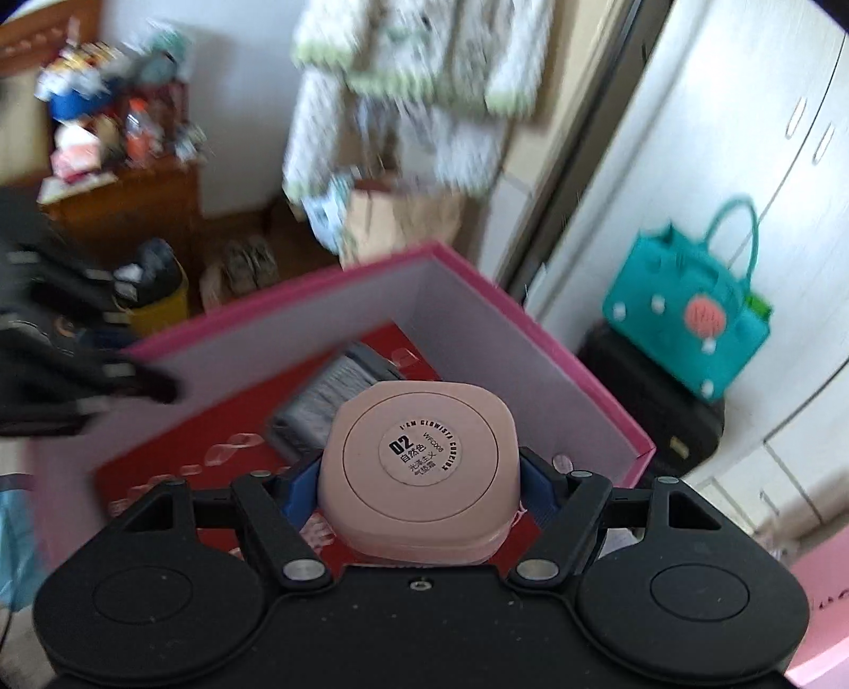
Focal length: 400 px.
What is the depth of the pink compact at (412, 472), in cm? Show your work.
Real size ≈ 6.0 cm
Endpoints: (321, 468), (519, 477)
Apparent size = √((519 - 321)² + (477 - 468)²) = 198 px
Distance from the camera = focal length · real size / apparent size = 400 · 6.0 / 198 = 12.1 cm
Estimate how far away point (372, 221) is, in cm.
96.3
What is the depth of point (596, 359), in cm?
70.5
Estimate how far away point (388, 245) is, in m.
1.008
